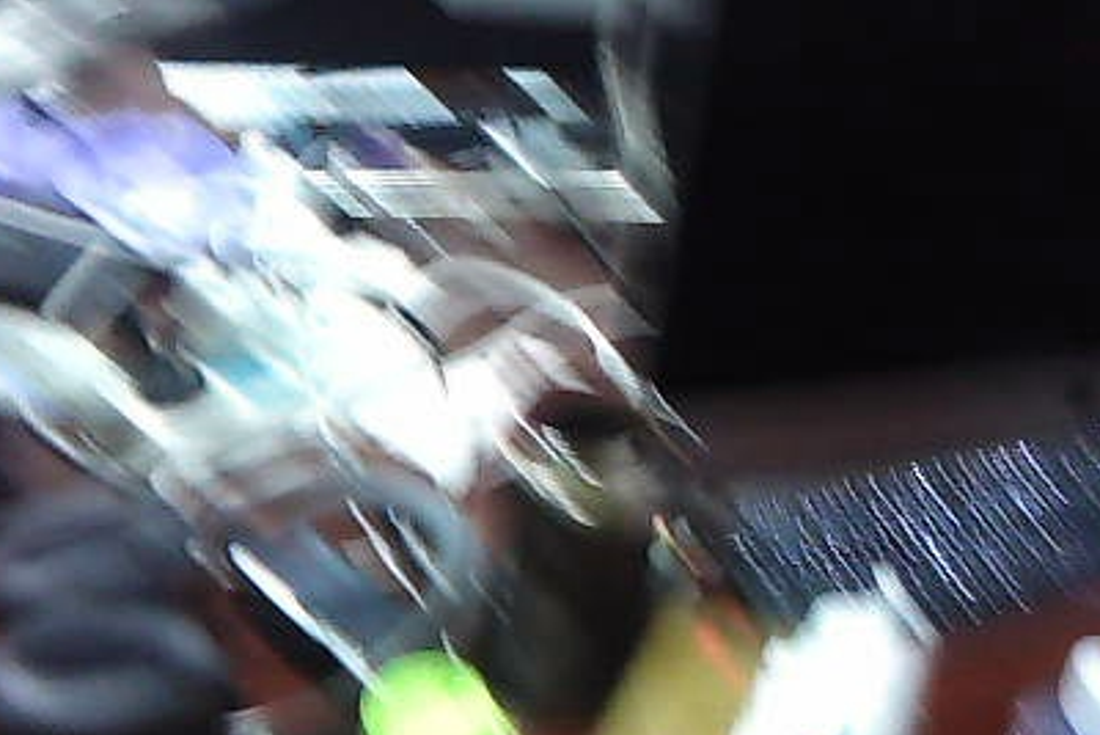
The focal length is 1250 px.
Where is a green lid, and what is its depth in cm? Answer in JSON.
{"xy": [433, 717], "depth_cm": 48.7}
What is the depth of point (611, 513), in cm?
54.9
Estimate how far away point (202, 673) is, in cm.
54.1
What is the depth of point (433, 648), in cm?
59.0
